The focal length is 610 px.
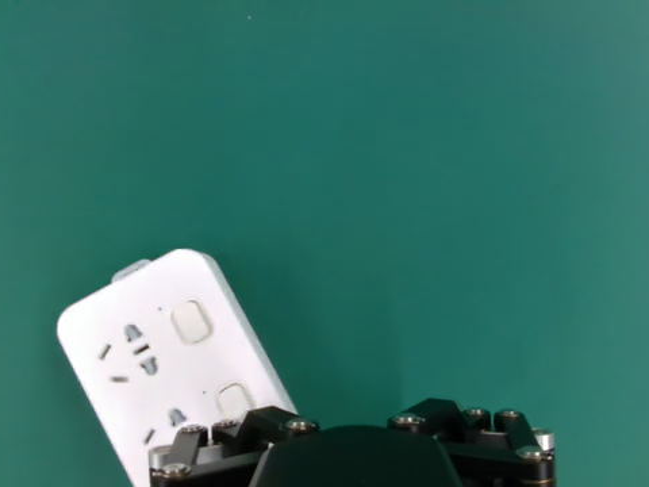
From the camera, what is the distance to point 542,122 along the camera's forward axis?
312mm

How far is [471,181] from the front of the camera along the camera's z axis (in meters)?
0.310

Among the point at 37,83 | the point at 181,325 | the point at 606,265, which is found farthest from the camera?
the point at 37,83

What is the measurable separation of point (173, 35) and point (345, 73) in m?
0.091

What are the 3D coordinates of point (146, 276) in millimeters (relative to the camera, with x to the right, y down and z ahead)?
(-80, 15, 282)

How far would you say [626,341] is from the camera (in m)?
0.297

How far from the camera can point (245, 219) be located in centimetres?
31.2

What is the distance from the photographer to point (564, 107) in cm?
31.2

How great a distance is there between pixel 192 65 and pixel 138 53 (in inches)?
1.12

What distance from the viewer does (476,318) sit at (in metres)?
0.302

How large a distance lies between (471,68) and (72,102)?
20.6 centimetres

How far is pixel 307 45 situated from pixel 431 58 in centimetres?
6.5

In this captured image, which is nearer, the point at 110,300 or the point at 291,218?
the point at 110,300

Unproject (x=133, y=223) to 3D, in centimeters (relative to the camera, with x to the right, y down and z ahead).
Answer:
(-9.6, -1.0, 31.3)

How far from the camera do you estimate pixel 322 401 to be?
0.300 m

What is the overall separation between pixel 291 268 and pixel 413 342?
0.234 feet

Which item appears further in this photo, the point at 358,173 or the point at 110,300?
the point at 358,173

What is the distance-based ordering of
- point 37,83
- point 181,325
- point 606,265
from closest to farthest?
point 181,325, point 606,265, point 37,83

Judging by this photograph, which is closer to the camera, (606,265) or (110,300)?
(110,300)

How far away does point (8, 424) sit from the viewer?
0.997 feet

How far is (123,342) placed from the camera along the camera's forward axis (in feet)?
0.916

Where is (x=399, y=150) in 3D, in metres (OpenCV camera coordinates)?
(0.039, -0.048, 0.313)

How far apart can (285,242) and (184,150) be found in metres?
0.070
